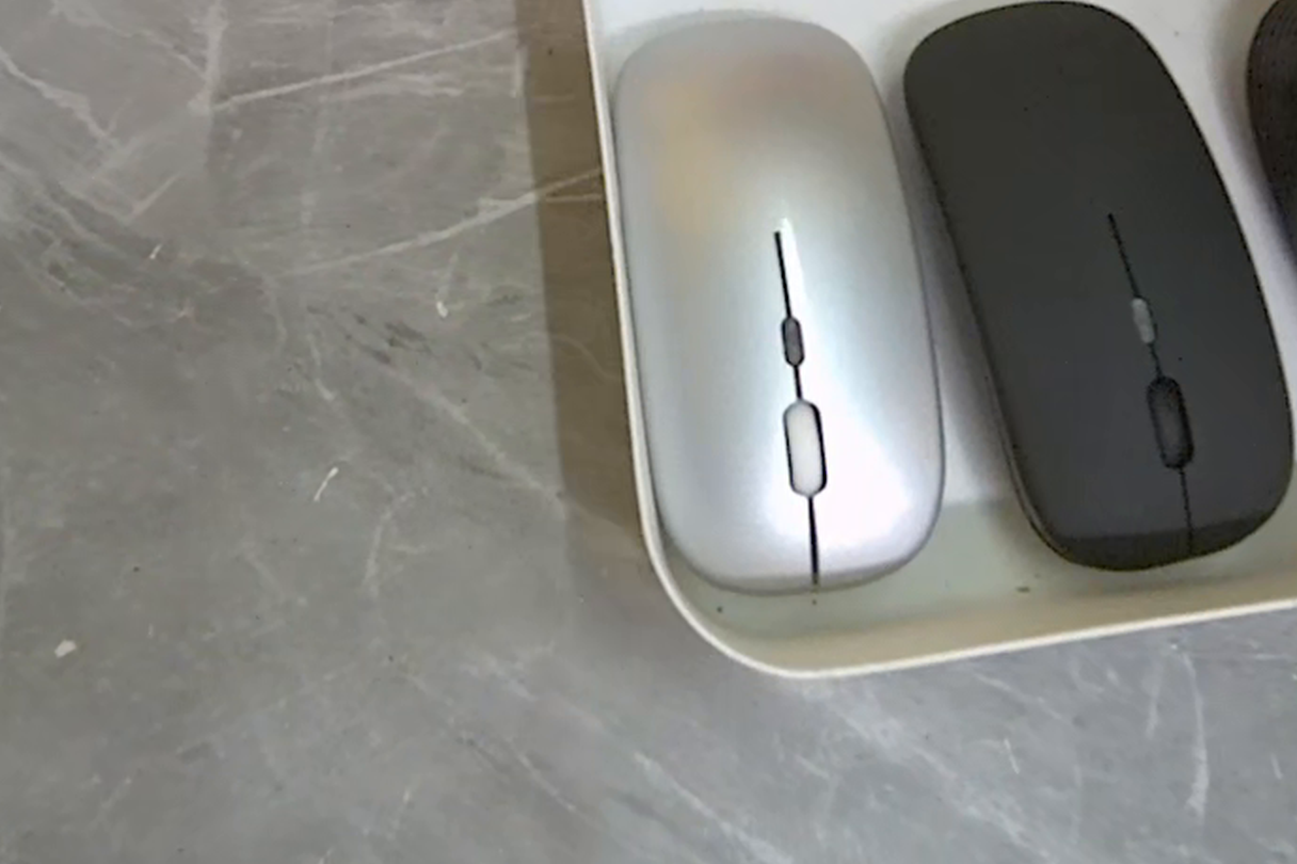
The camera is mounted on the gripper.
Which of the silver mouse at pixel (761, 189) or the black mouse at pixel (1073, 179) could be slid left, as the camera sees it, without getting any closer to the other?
the silver mouse
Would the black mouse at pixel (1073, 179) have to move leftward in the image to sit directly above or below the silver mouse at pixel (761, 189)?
yes
